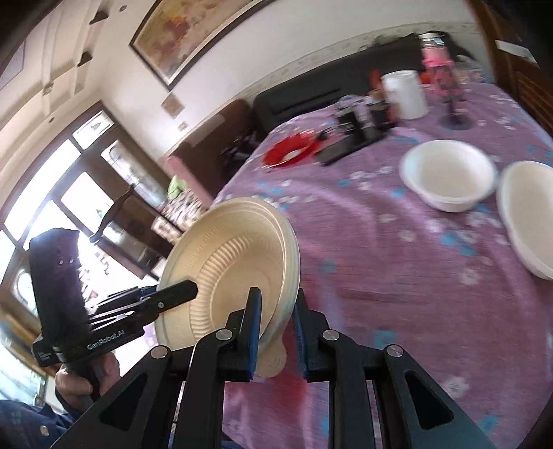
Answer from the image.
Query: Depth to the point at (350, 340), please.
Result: 7.2 centimeters
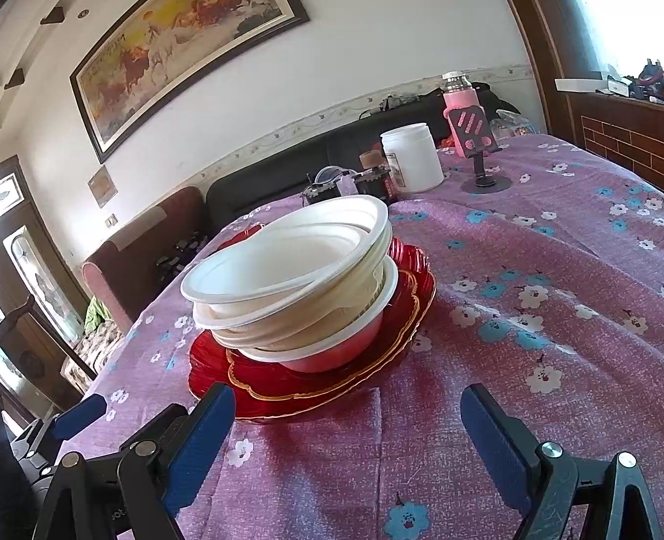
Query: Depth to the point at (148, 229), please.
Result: 142.2 centimeters
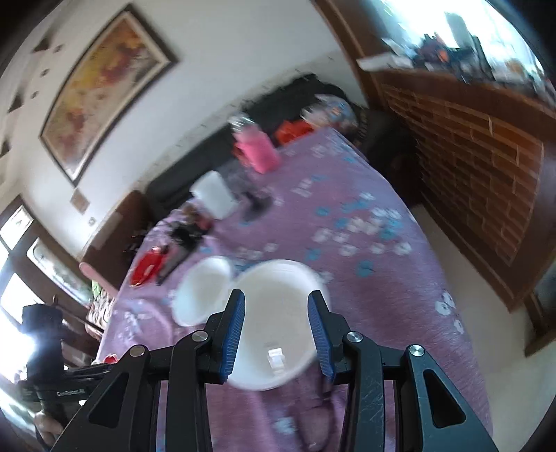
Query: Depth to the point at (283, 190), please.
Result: 48.6 centimeters
